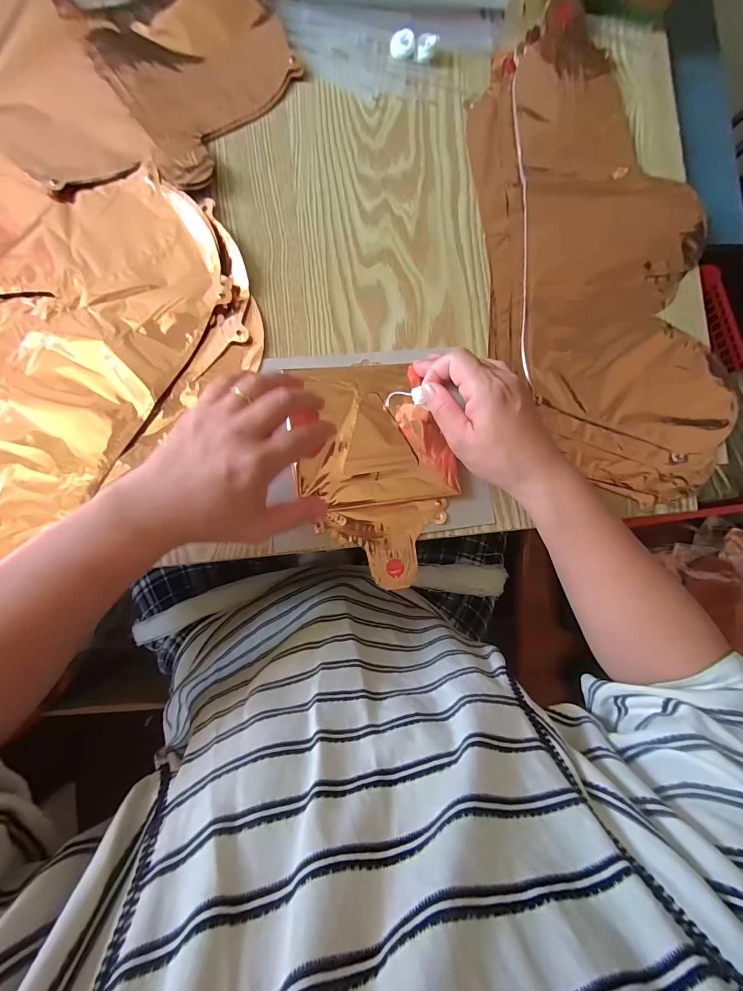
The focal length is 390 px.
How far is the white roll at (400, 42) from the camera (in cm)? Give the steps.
Opposite edges: (402, 28), (402, 60)
True span ≈ 3.0 cm
Apparent span = 60 - 28 = 32 px
Depth = focal length × true span / apparent span = 390 × 3.0 / 32 = 36.6 cm
